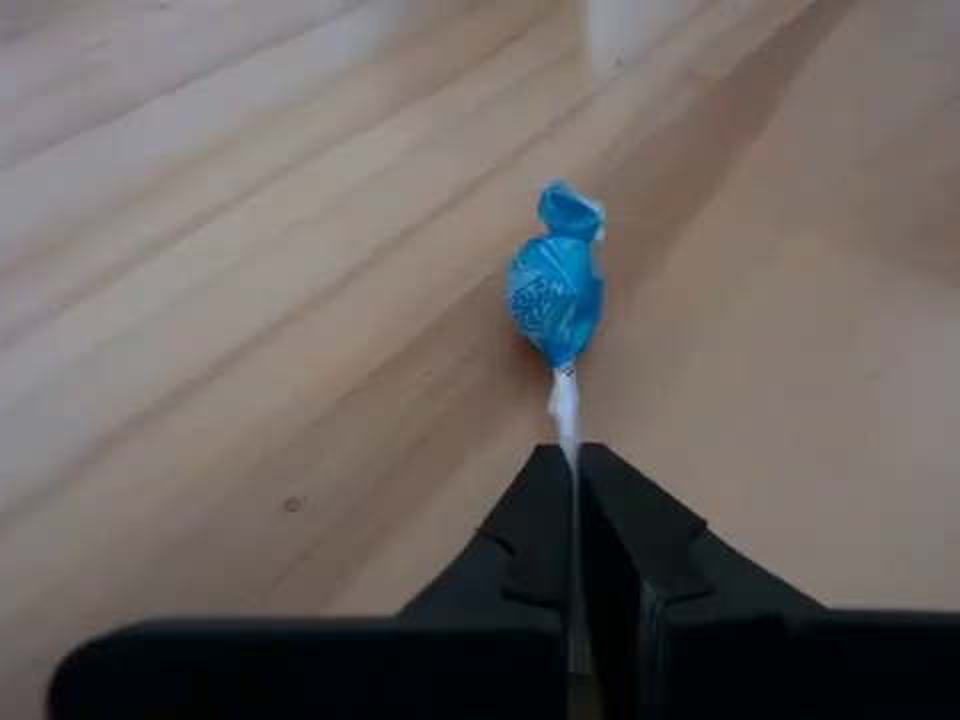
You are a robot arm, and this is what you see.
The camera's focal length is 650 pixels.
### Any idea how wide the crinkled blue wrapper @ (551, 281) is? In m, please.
0.016 m

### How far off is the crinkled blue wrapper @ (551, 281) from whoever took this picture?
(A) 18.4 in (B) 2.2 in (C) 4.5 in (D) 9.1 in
C

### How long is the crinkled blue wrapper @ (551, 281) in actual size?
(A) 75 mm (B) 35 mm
B

